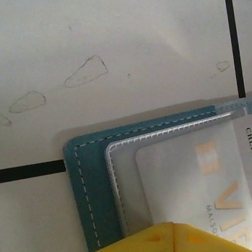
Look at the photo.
(1) How far sideways must you move the gripper to be aligned with the small teal-blue folding card holder seen at (x=81, y=177)? Report lengths in inches. Return JSON. Count right as positive.
Solution: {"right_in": -1.1}
(2) find the forward offset of the small teal-blue folding card holder seen at (x=81, y=177) from the fingertips along the approach axis
Report lengths in inches. Return JSON.
Solution: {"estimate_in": 0.3}
(3) How far is the small teal-blue folding card holder seen at (x=81, y=177) displaced vertically from the end effector's aim, in the end effector frame? Report lengths in inches. Return JSON. Positive means up.
Solution: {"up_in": 0.8}
